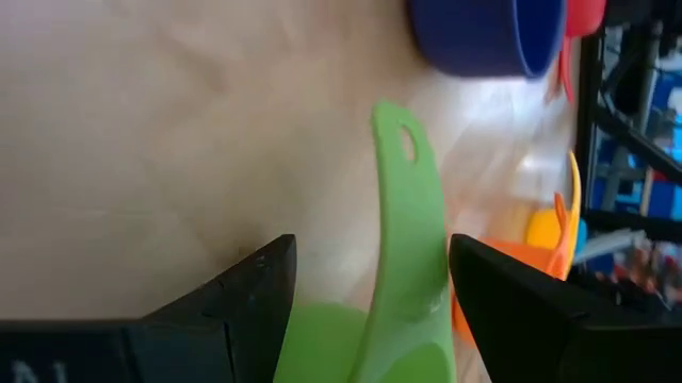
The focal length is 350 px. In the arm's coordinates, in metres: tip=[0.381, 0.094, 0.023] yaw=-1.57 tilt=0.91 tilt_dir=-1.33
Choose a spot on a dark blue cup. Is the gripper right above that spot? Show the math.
Dark blue cup: pixel (484, 37)
Going straight down, the gripper lands at: (375, 254)
Error right in the image ≈ 0.055 m
Error up in the image ≈ 0.075 m
Image right, in the arm's axes = (cos(yaw), sin(yaw)) = (cos(-1.57), sin(-1.57)) = (0.001, -1.000)
Image up, in the arm's axes = (-sin(yaw), cos(yaw)) = (1.000, 0.001)
Move = error right * image right + error up * image up = 0.055 * (0.001, -1.000) + 0.075 * (1.000, 0.001) = (0.075, -0.055) m
New position = tip + move = (0.381, 0.094) + (0.075, -0.055) = (0.456, 0.039) m
Length of the move = sqrt(0.075^2 + (-0.055)^2) = 0.093 m
Lined up (within 0.02 m)? 0.093 >= 0.02, so no
